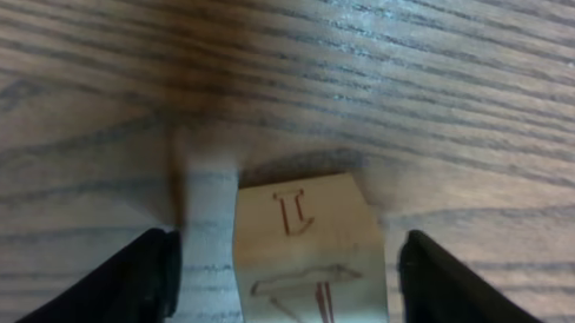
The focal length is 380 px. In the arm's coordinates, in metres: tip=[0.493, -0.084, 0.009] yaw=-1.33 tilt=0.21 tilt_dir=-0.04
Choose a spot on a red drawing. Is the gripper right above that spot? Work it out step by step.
Red drawing: pixel (296, 223)
Spot straight below the gripper: (274, 251)
Gap right in the picture ~ 0.005 m
Gap up in the picture ~ 0.012 m
Picture right, in the arm's axes = (cos(yaw), sin(yaw)) = (cos(-1.33), sin(-1.33)) = (0.238, -0.971)
Picture up, in the arm's axes = (-sin(yaw), cos(yaw)) = (0.971, 0.238)
Move = gap right * picture right + gap up * picture up = 0.005 * (0.238, -0.971) + 0.012 * (0.971, 0.238) = (0.013, -0.002) m
Target = tip + move = (0.493, -0.084) + (0.013, -0.002) = (0.506, -0.086) m
Distance to move = sqrt(0.013**2 + (-0.002)**2) = 0.013 m
Lined up (within 0.02 m)? 0.013 < 0.02, so yes
